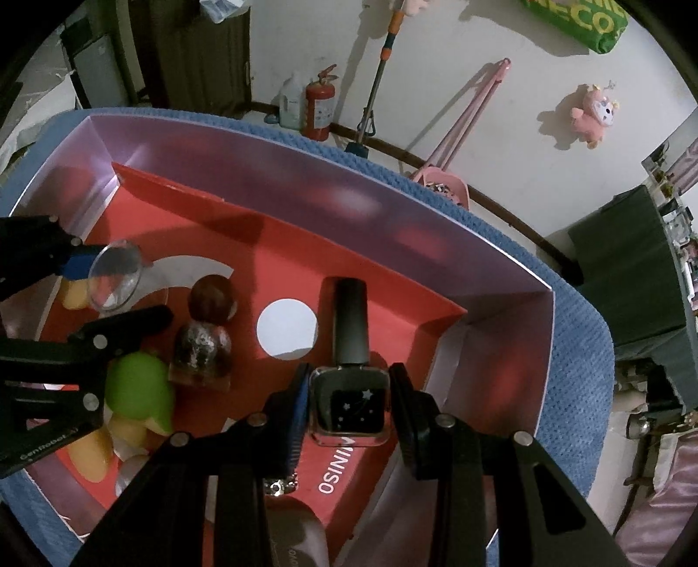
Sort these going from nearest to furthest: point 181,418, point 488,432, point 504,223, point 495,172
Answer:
1. point 488,432
2. point 181,418
3. point 495,172
4. point 504,223

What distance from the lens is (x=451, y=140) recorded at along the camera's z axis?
931 millimetres

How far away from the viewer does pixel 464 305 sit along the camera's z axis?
12.7cm

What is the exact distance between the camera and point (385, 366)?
134 millimetres

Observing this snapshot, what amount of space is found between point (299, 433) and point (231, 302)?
0.068m

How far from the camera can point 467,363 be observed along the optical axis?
12.9cm

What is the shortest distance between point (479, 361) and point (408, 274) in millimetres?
56

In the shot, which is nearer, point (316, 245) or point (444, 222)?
point (444, 222)

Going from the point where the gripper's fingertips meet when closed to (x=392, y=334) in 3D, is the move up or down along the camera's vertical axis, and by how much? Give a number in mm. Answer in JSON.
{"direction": "up", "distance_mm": 20}

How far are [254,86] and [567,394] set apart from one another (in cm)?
162.4

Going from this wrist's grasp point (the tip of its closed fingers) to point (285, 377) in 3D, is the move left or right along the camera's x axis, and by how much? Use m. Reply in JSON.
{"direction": "left", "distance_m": 0.034}

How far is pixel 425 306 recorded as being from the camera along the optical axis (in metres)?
0.128

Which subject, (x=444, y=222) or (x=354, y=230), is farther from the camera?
(x=354, y=230)

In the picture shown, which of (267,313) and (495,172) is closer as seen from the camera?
(267,313)

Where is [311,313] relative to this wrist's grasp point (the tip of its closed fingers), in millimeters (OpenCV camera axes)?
(-21, -31, 9)

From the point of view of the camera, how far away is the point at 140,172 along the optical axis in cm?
12.1

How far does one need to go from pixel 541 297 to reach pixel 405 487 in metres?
0.118

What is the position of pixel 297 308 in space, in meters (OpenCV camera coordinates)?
(-0.027, 0.003, 0.138)

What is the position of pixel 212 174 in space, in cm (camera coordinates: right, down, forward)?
(-7.1, -6.6, 11.4)

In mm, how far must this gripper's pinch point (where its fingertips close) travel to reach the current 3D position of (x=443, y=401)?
53

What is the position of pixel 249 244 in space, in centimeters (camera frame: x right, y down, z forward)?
(-5.7, -3.3, 14.2)

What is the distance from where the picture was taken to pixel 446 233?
9.6cm

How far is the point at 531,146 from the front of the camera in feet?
2.517

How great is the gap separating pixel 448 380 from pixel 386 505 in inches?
3.11

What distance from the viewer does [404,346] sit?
5.43 inches

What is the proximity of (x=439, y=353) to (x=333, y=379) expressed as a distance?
0.062m

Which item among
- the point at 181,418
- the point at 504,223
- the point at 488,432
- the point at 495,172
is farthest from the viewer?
the point at 504,223
